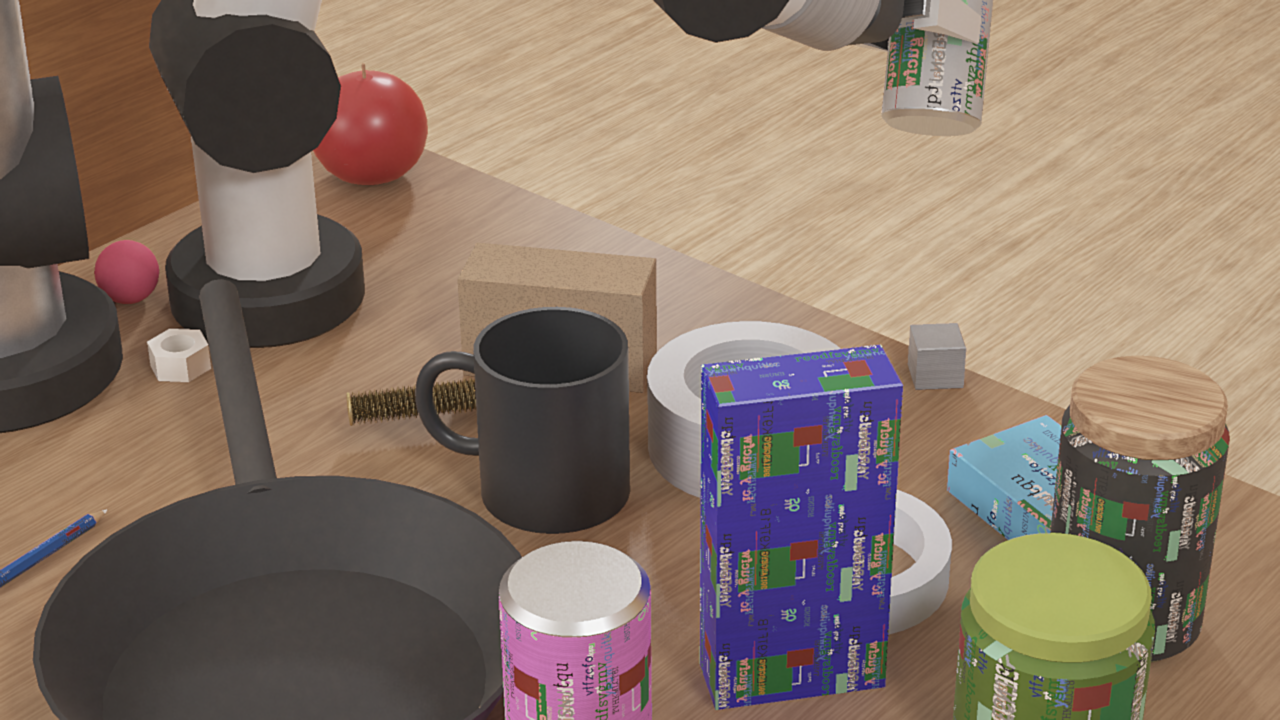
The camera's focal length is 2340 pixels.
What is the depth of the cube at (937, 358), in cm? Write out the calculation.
Physical span ≈ 3.8 cm
Edge pixels: (937, 324), (937, 388)
Apparent span = 388 − 324 = 64 px
Depth = focal length × physical span / apparent span = 2340 × 3.8 / 64 = 138.9 cm
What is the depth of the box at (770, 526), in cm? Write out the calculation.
Physical span ≈ 9.0 cm
Edge pixels: (700, 526), (894, 528)
Apparent span = √((894 − 700)² + (528 − 526)²) = 194 px
Depth = focal length × physical span / apparent span = 2340 × 9.0 / 194 = 108.6 cm
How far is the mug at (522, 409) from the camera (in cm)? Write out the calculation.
Physical span ≈ 11.9 cm
Edge pixels: (521, 311), (524, 530)
Apparent span = √((524 − 521)² + (530 − 311)²) = 219 px
Depth = focal length × physical span / apparent span = 2340 × 11.9 / 219 = 127.2 cm
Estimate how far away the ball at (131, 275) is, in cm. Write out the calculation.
Physical span ≈ 3.8 cm
Edge pixels: (105, 249), (149, 293)
Apparent span = √((149 − 105)² + (293 − 249)²) = 62 px
Depth = focal length × physical span / apparent span = 2340 × 3.8 / 62 = 143.4 cm
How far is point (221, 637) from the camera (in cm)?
117.3
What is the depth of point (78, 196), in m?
1.297
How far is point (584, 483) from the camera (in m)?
1.240
